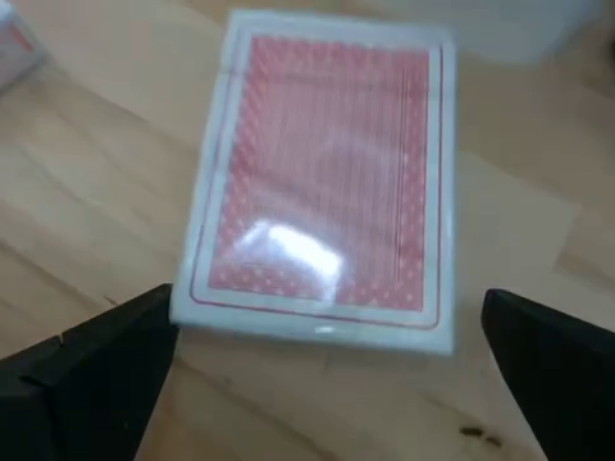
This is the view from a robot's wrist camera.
Of the spot at pixel 355,136 and the spot at pixel 121,119, the lower depth value goes to the spot at pixel 355,136.
Out of the spot at pixel 55,31 and the spot at pixel 420,50, closest to the camera is the spot at pixel 420,50.
distance from the spot at pixel 420,50 to the spot at pixel 55,31 is roughly 12.3 cm
